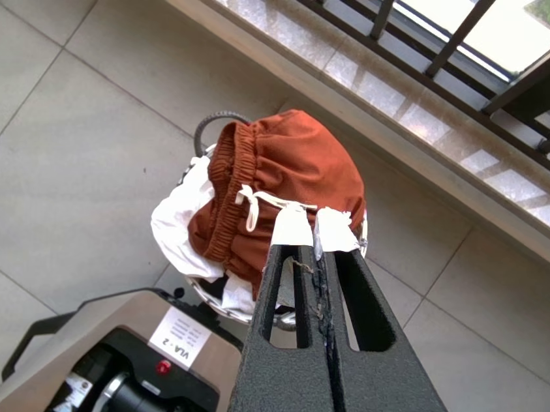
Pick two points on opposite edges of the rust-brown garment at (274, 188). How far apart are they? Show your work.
True span ≈ 32.0 cm
Edge pixels: (191, 245), (340, 143)
Span in the image = √((340 − 191)² + (245 − 143)²) = 181 px
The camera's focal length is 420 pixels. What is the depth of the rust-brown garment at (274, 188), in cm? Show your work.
Distance = focal length × true span / span in the image = 420 × 32.0 / 181 = 74.3 cm
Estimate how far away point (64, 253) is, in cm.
117.4
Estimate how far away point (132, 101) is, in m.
1.212
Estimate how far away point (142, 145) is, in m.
1.199
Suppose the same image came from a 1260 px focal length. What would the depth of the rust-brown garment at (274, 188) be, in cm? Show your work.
Distance = focal length × true span / span in the image = 1260 × 32.0 / 181 = 222.8 cm
